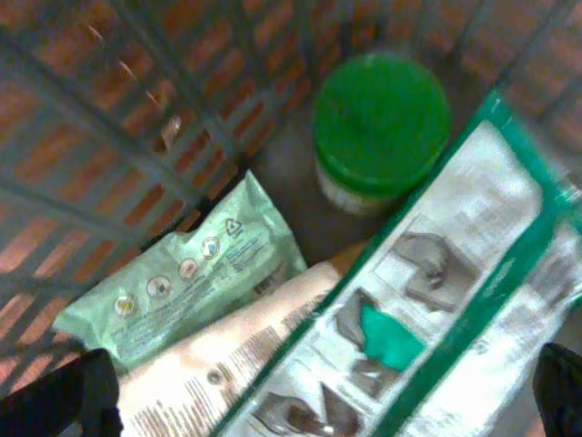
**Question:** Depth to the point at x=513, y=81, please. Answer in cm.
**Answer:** Around 25.2 cm.

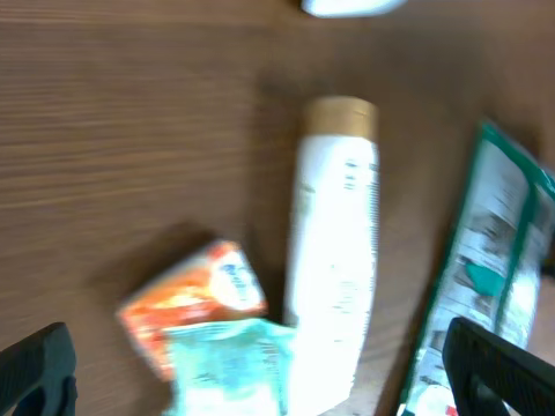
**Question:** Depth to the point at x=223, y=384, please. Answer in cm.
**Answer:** Around 20.4 cm.

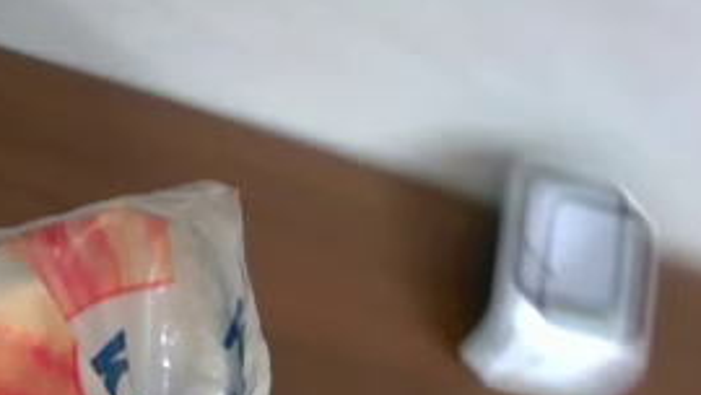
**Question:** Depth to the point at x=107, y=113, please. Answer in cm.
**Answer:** Around 57.4 cm.

